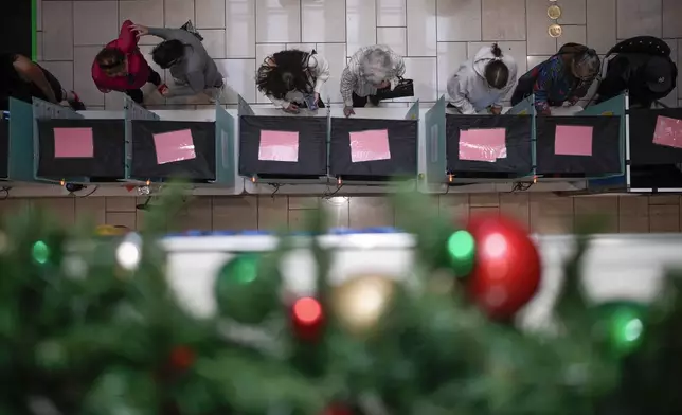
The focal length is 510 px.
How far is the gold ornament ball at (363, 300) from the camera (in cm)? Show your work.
Endpoints: (331, 294), (394, 294)
Real span ≈ 6.4 cm
Span in the image = 394 - 331 = 63 px
Distance = focal length * real span / span in the image = 510 * 6.4 / 63 = 51.8 cm
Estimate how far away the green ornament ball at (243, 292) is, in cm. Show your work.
Endpoints: (247, 253), (247, 323)
Real span ≈ 7.5 cm
Span in the image = 323 - 253 = 70 px
Distance = focal length * real span / span in the image = 510 * 7.5 / 70 = 54.6 cm
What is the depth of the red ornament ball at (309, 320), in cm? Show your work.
Endpoints: (307, 296), (307, 340)
Real span ≈ 4.6 cm
Span in the image = 340 - 296 = 44 px
Distance = focal length * real span / span in the image = 510 * 4.6 / 44 = 53.3 cm
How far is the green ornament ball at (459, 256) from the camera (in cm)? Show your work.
Endpoints: (458, 230), (467, 275)
Real span ≈ 5.0 cm
Span in the image = sqrt((467 - 458)^2 + (275 - 230)^2) = 46 px
Distance = focal length * real span / span in the image = 510 * 5.0 / 46 = 55.4 cm
